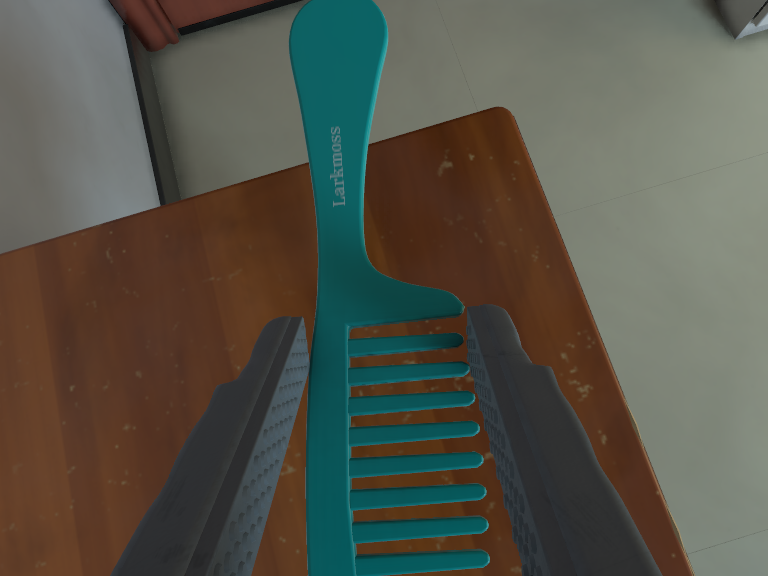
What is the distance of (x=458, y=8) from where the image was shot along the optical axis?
1.185m

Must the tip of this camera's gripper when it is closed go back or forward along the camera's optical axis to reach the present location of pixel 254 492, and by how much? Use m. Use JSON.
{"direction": "back", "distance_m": 0.065}

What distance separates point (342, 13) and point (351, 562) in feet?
0.564

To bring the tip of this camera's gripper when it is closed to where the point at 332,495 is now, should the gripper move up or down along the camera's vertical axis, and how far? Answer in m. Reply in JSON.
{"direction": "down", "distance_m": 0.042}

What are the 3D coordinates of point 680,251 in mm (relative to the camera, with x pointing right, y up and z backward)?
(533, 66, -1038)

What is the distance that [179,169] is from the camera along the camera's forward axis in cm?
113.4

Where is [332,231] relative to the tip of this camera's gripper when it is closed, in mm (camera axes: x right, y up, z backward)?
(-17, 32, -9)

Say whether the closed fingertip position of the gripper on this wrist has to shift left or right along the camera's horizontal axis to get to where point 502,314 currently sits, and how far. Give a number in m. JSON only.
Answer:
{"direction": "right", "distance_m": 0.031}

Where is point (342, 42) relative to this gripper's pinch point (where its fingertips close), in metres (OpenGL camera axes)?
(-0.015, 0.097, -0.026)

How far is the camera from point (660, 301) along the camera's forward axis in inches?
40.13

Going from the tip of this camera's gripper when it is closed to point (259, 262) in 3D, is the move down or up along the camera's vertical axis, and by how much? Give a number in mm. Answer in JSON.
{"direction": "up", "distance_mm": 26}

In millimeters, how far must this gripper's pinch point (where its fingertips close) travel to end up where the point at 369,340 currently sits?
5

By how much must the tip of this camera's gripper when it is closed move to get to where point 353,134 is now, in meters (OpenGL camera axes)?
(-0.011, 0.063, -0.017)

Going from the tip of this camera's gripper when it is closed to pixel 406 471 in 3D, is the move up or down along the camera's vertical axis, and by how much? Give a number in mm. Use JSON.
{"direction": "down", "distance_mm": 36}

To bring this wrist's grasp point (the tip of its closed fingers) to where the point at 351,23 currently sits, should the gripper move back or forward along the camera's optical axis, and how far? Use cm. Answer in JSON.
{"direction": "forward", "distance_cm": 2.8}

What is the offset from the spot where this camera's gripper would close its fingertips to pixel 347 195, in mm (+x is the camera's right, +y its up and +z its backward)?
(-12, 43, -12)

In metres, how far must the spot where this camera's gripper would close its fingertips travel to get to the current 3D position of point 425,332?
0.088

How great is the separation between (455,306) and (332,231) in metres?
0.044

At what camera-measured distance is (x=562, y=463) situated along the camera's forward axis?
0.096m
